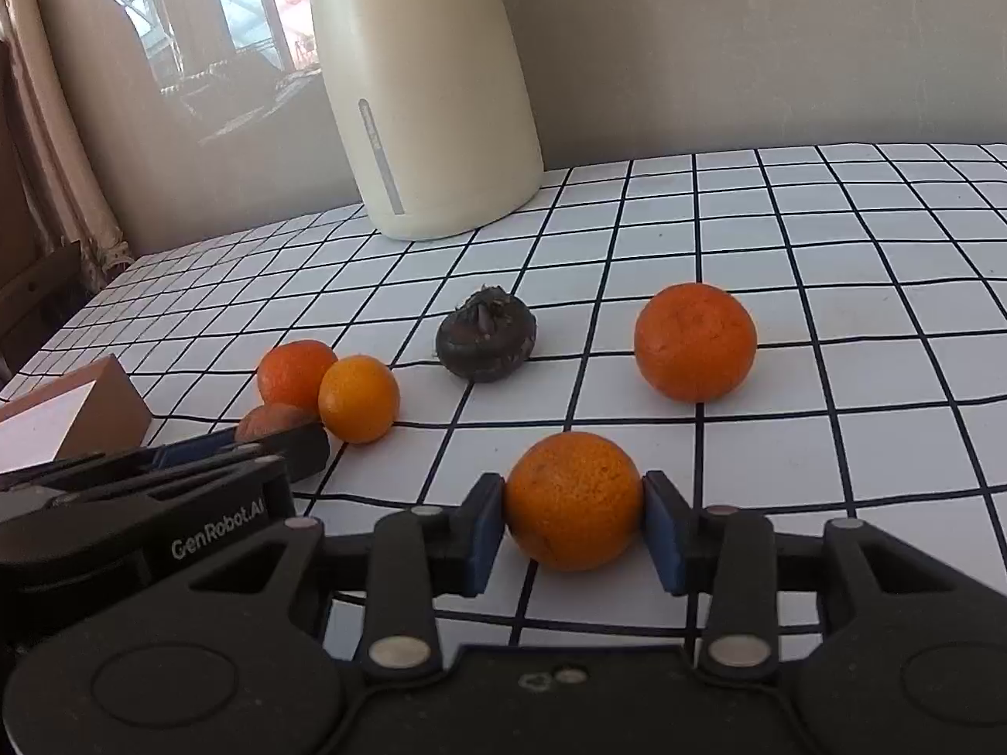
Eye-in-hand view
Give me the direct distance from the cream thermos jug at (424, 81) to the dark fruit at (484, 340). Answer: ~7.4 inches
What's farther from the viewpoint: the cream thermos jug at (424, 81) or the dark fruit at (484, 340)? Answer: the cream thermos jug
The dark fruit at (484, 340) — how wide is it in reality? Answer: ~1.6 inches
